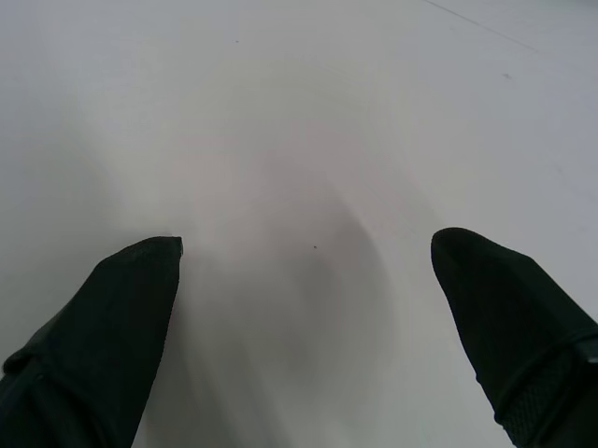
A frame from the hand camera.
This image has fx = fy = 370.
[request] How far away does point (374, 402) sit from the point where this was shot? Answer in a sentence.
[reply] In camera coordinates, point (374, 402) has a depth of 4.0 in.
[request] Does the gap between the lens and point (273, 168) exceed 2.1 in? Answer yes or no.
[reply] Yes.
[request] Which one's nearer, point (94, 321) or point (86, 171)? Answer in a sentence.
[reply] Of point (94, 321) and point (86, 171), the one in front from the camera's view is point (94, 321).
